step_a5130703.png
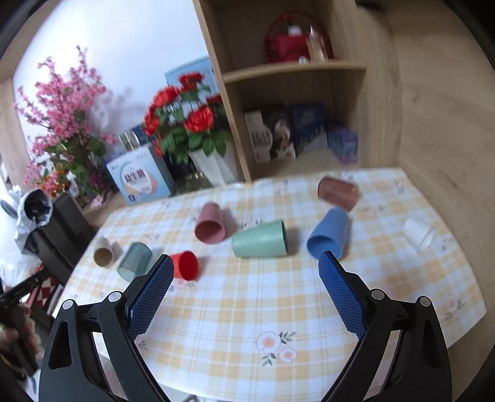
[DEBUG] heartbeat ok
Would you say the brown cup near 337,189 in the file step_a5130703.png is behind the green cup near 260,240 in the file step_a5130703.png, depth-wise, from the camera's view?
Yes.
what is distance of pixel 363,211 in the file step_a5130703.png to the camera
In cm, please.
41.0 cm.
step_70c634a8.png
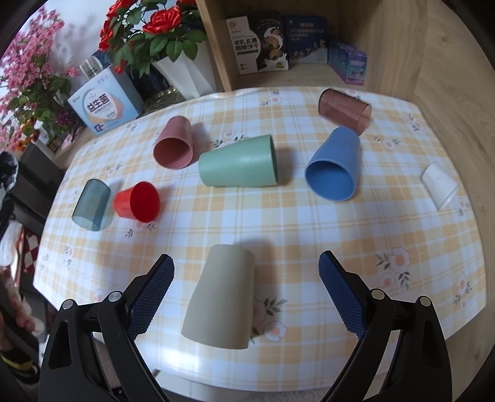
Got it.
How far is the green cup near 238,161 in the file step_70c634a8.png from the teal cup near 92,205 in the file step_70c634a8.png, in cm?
29.2 cm.
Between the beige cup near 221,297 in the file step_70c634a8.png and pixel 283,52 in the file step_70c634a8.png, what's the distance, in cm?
67.2 cm.
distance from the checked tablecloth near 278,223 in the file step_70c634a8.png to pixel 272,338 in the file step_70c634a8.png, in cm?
15.0 cm.
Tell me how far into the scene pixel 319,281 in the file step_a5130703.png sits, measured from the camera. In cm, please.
30.9 cm.
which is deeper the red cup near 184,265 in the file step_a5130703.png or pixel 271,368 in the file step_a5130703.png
The red cup near 184,265 in the file step_a5130703.png.
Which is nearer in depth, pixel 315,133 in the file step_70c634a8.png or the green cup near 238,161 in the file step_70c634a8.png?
The green cup near 238,161 in the file step_70c634a8.png.
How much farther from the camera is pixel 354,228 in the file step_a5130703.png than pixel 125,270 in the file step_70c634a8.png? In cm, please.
12.3 cm.
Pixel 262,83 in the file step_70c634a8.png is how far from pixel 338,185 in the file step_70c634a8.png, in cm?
43.1 cm.
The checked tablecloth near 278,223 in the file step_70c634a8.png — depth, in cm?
25.2 cm.
